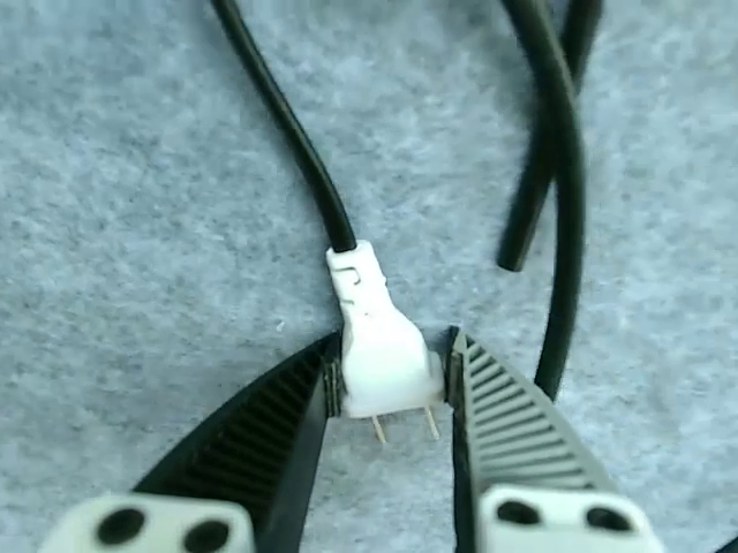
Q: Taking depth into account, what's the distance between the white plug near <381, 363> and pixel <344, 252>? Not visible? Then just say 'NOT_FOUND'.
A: 1.1 in
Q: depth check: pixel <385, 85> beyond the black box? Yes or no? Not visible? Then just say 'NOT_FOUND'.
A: NOT_FOUND
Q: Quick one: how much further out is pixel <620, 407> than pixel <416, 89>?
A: 1.9 in
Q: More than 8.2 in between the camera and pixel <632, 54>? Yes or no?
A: No
